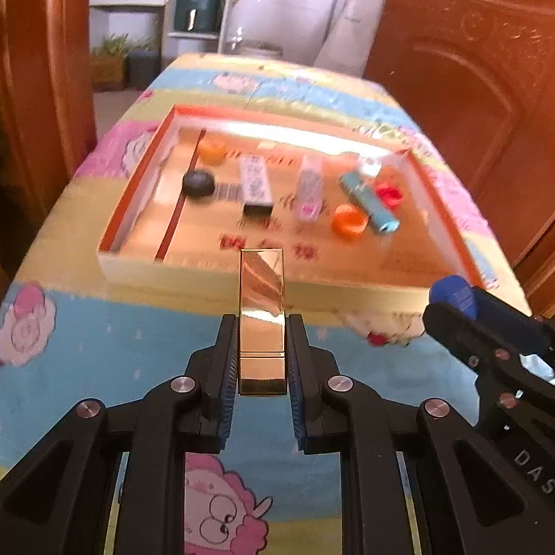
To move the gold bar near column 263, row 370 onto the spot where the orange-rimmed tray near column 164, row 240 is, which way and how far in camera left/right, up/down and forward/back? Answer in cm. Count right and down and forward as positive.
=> [-7.3, -4.9, +11.3]
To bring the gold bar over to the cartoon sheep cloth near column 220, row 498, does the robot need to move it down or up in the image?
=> down
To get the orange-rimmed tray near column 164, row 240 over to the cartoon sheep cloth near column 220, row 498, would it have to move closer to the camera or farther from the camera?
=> closer
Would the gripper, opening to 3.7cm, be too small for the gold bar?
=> no
